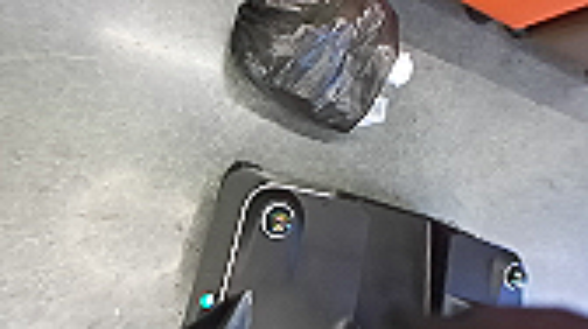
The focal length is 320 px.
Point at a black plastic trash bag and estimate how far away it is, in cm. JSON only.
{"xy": [309, 64], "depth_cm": 63.0}
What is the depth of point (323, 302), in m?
0.513
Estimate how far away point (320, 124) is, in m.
0.757
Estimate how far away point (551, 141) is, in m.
1.180
